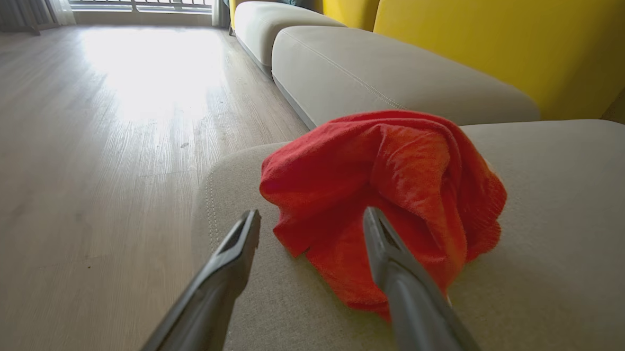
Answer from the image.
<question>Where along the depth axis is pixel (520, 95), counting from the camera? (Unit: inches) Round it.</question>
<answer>27 in</answer>
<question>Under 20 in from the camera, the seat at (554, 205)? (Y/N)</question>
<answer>Y</answer>
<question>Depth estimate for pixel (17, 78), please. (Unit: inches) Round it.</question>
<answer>53 in</answer>
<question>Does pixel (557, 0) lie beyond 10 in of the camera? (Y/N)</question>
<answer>Y</answer>
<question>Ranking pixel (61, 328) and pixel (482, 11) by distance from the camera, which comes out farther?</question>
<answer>pixel (482, 11)</answer>
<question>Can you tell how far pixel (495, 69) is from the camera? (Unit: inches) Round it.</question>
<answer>34 in</answer>
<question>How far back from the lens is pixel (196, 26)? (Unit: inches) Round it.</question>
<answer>113 in</answer>
